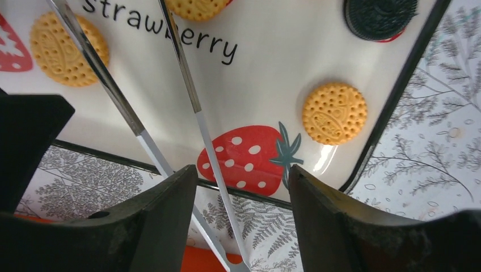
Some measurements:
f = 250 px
Prompt: Should a hand pushing the fish cookie at (x=334, y=111) toward the gripper rest on its right side, camera's view?
A: yes B: no
Response: A

Prompt: Does dragging the fish cookie at (x=334, y=111) rightward take it away from the middle of the image?
A: no B: yes
Response: B

